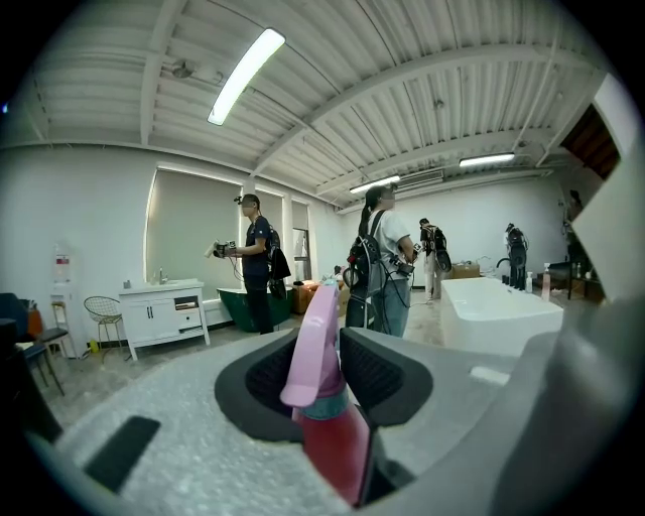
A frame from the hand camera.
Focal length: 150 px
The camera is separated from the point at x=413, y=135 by 2.01 m.
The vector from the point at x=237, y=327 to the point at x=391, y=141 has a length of 4.14 m.
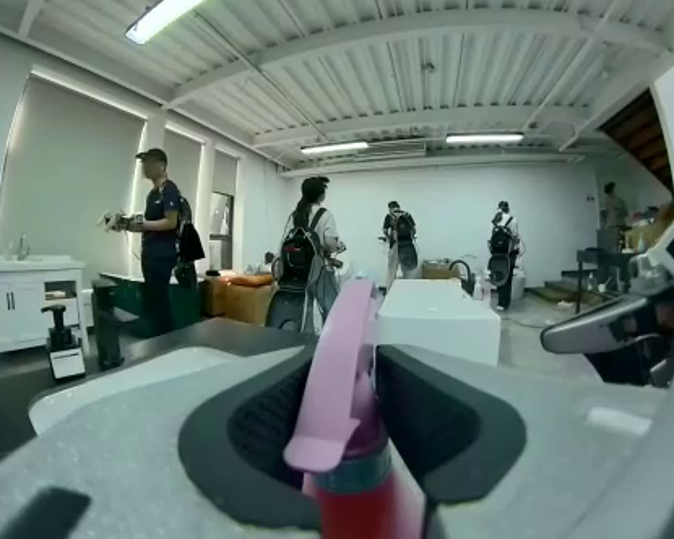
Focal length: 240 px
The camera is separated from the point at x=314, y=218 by 1.78 m.
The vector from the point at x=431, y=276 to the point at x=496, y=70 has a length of 3.13 m.
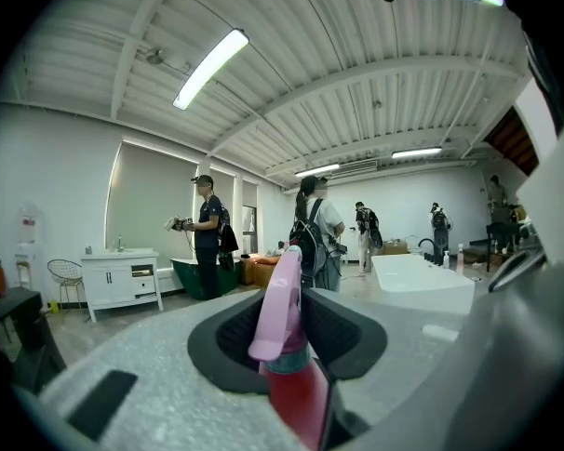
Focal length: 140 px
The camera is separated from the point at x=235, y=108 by 1.81 m.
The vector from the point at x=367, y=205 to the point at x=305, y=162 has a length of 2.22 m.
